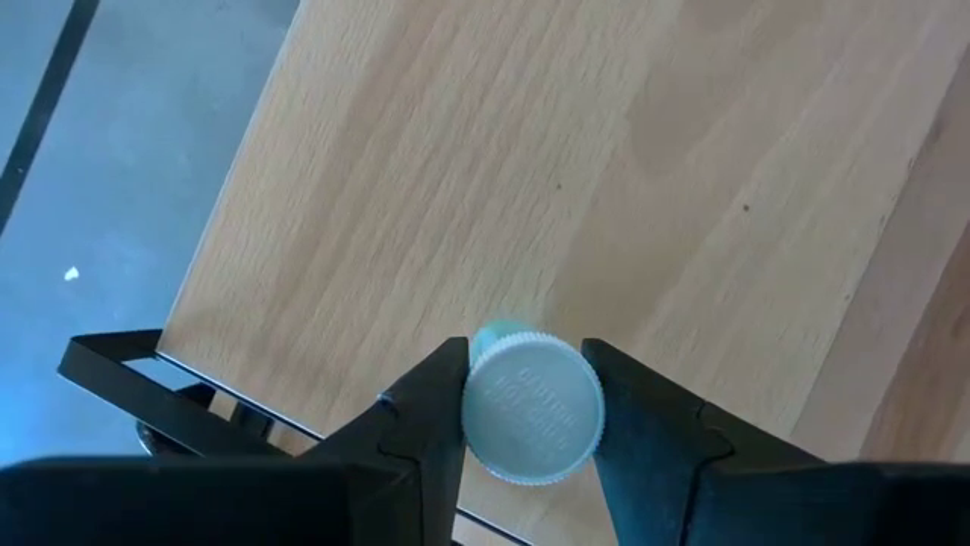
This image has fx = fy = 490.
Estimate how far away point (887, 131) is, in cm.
13.9
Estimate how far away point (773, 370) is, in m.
0.14
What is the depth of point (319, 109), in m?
0.16
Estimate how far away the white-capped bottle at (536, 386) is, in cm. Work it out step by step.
Actual span: about 2.7 cm
Edge pixels: (524, 483), (543, 333)
Span in pixels = sqrt((543 - 524)^2 + (483 - 333)^2) = 151 px
Depth = focal length * actual span / span in pixels = 490 * 2.7 / 151 = 8.8 cm
